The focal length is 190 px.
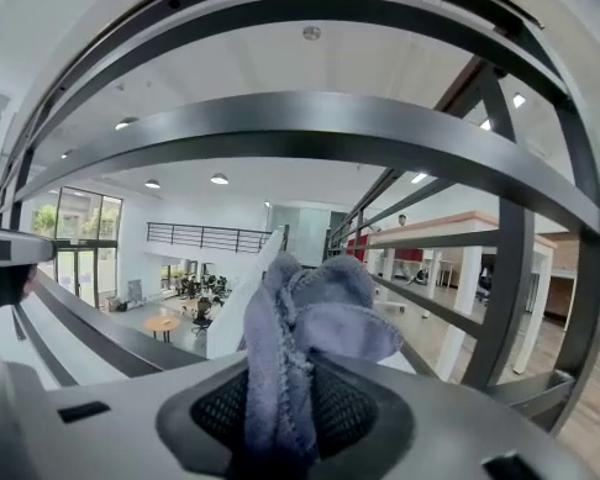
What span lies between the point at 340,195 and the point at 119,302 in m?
9.392

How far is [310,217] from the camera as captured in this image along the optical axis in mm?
8114

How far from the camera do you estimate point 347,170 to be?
6155 mm

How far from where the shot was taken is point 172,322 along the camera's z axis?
4224 mm

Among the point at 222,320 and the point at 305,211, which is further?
the point at 305,211

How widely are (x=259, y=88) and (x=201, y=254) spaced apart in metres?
5.734

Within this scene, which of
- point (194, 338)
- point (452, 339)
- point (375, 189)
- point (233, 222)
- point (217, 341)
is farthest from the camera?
point (233, 222)

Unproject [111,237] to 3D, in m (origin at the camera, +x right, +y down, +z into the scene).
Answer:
(-7.372, -0.313, 5.388)

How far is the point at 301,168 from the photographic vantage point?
6.269 m

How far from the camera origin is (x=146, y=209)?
6.694 m

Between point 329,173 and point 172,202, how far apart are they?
655.1 centimetres

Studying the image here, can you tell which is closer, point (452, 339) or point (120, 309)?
point (452, 339)

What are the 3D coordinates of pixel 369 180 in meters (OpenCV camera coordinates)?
(2.337, -2.008, 6.089)

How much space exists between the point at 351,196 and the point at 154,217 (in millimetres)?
8192

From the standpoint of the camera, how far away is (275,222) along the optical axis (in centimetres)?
815.6

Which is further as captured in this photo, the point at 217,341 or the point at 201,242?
the point at 201,242

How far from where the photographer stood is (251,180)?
6370 millimetres

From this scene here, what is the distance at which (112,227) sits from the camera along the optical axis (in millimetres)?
5436

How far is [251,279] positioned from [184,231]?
514.7 cm

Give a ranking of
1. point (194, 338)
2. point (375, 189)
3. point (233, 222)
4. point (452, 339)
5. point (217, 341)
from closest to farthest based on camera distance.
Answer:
point (452, 339), point (375, 189), point (217, 341), point (194, 338), point (233, 222)

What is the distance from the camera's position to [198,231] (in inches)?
266.78

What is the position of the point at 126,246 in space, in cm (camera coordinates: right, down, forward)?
(-702.8, 6.8, 586.7)

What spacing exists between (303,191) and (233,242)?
3097 mm
